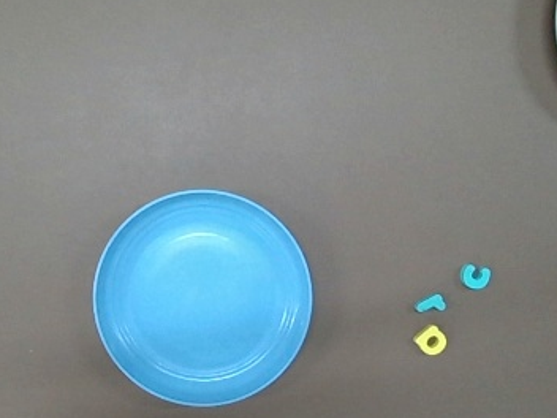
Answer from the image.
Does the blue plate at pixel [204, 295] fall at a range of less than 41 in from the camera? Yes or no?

yes

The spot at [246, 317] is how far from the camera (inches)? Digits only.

22.2

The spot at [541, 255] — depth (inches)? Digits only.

23.6

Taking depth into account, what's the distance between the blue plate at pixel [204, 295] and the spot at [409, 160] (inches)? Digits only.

8.8

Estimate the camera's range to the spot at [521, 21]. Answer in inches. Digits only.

23.4

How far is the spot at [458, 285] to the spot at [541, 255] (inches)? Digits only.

3.2

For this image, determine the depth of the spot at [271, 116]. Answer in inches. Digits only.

22.5

